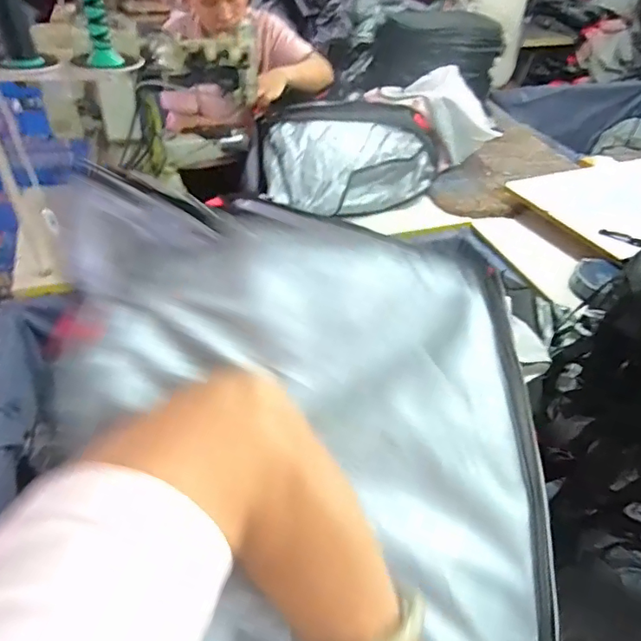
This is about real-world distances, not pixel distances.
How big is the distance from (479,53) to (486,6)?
954mm

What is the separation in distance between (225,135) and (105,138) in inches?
12.46

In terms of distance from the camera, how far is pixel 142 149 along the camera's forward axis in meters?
1.254

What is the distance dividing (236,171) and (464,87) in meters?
0.743

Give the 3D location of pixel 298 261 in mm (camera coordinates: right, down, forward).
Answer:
(-13, -33, 289)

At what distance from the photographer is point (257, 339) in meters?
0.285

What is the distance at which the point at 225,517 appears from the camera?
192 millimetres

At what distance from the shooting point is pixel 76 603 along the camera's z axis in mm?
135

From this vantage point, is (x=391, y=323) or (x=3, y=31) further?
(x=3, y=31)

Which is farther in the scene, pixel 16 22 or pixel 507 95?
pixel 507 95

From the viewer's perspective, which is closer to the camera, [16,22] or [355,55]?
[16,22]

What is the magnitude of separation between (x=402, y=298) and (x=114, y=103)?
3.523ft

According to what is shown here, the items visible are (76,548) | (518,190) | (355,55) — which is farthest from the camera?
(355,55)

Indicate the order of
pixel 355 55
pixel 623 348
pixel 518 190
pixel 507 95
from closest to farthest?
pixel 623 348, pixel 518 190, pixel 355 55, pixel 507 95

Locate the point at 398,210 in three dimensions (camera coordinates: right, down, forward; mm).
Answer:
(217, -299, 1409)

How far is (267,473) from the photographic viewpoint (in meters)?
0.205

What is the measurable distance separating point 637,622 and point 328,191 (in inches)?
48.00

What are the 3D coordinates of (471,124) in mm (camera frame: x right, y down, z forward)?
(430, -550, 1462)

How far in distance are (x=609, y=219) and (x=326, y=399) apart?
4.310 ft

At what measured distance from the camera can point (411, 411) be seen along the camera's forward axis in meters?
0.307

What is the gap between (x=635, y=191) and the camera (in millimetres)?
1471

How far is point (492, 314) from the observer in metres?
0.329

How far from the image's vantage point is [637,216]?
4.389 ft
